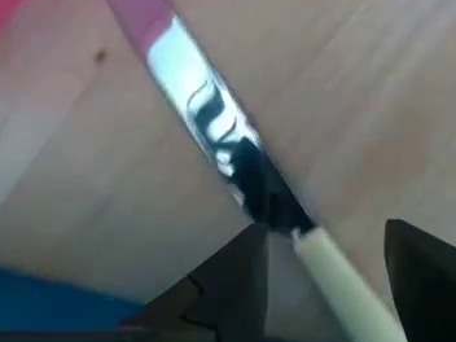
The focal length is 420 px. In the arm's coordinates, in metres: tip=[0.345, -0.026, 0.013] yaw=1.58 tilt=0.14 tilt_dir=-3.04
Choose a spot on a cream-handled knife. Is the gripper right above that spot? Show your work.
Cream-handled knife: pixel (338, 294)
Where the gripper would land: (317, 212)
Gap right in the image: about 0.006 m
Gap up in the image: about -0.024 m
Image right, in the arm's axes = (cos(yaw), sin(yaw)) = (cos(1.58), sin(1.58)) = (-0.009, 1.000)
Image up, in the arm's axes = (-sin(yaw), cos(yaw)) = (-1.000, -0.009)
Move = gap right * image right + gap up * image up = 0.006 * (-0.009, 1.000) + (-0.024) * (-1.000, -0.009) = (0.024, 0.006) m
Target = tip + move = (0.345, -0.026) + (0.024, 0.006) = (0.369, -0.020) m
Distance to move = sqrt(0.024^2 + 0.006^2) = 0.025 m
Lined up (within 0.02 m)? 0.025 >= 0.02, so no
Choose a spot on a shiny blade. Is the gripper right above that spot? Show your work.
Shiny blade: pixel (189, 93)
Where the gripper would land: (317, 212)
Gap right in the image: about -0.038 m
Gap up in the image: about 0.035 m
Image right, in the arm's axes = (cos(yaw), sin(yaw)) = (cos(1.58), sin(1.58)) = (-0.009, 1.000)
Image up, in the arm's axes = (-sin(yaw), cos(yaw)) = (-1.000, -0.009)
Move = gap right * image right + gap up * image up = -0.038 * (-0.009, 1.000) + 0.035 * (-1.000, -0.009) = (-0.035, -0.038) m
Target = tip + move = (0.345, -0.026) + (-0.035, -0.038) = (0.310, -0.064) m
Distance to move = sqrt((-0.035)^2 + (-0.038)^2) = 0.052 m
Lined up (within 0.02 m)? 0.052 >= 0.02, so no
